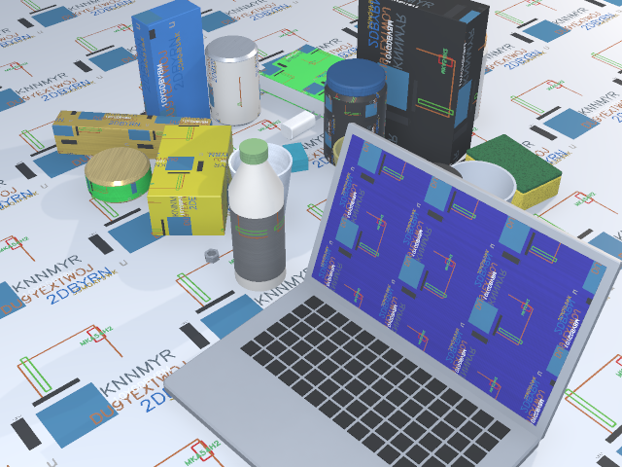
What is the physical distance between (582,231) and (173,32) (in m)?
0.584

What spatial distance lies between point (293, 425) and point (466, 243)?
0.794 ft

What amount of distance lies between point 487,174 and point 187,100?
0.440 metres

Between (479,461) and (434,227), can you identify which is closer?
(479,461)

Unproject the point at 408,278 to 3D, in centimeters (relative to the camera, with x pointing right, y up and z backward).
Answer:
(10.1, -4.7, -90.6)

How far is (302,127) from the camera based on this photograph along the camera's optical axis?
4.077 feet

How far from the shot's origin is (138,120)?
3.922 feet

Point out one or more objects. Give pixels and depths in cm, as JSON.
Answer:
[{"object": "can", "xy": [118, 175], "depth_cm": 111.9}, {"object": "plug", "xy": [298, 125], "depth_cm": 123.5}, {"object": "block", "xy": [297, 157], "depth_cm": 117.6}, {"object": "bottle", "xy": [257, 220], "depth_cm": 93.8}]

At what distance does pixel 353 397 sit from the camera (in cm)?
87.3

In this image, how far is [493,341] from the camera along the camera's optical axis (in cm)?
85.1

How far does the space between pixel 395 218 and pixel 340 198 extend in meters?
0.073

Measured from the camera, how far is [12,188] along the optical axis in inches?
45.58

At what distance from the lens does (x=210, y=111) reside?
1.283 meters

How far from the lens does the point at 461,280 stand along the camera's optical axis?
86.4cm

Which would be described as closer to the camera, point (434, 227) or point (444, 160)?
point (434, 227)

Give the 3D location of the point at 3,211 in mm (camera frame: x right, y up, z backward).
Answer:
(-394, 28, -1120)

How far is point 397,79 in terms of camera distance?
1.156 m

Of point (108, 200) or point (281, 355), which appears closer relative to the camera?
point (281, 355)
